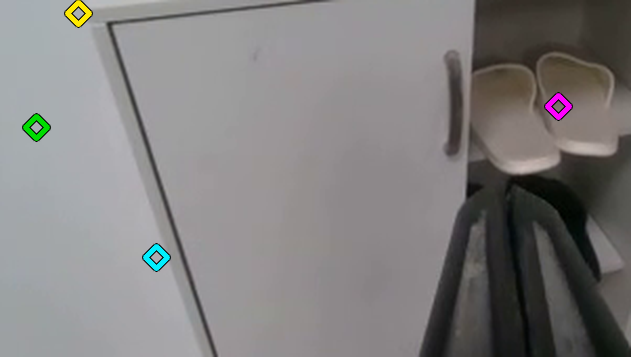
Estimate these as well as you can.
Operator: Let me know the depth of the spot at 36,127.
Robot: approximately 31.5 inches
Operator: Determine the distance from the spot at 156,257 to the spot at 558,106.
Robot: approximately 21.0 inches
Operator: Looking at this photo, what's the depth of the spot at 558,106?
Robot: approximately 26.8 inches
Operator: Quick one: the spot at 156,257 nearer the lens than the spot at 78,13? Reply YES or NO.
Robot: NO
